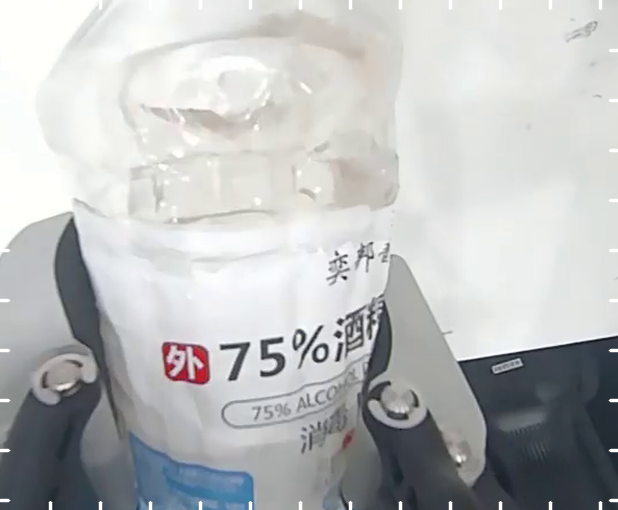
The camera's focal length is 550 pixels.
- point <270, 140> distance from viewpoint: 0.080 metres
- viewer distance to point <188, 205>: 0.078 metres
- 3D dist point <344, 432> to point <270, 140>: 0.059 metres
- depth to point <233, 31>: 0.078 metres
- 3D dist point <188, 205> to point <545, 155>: 0.208 metres
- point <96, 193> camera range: 0.082 metres
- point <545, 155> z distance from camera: 0.247 metres
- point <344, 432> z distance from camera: 0.107 metres
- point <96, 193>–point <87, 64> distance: 0.019 metres
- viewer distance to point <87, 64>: 0.079 metres
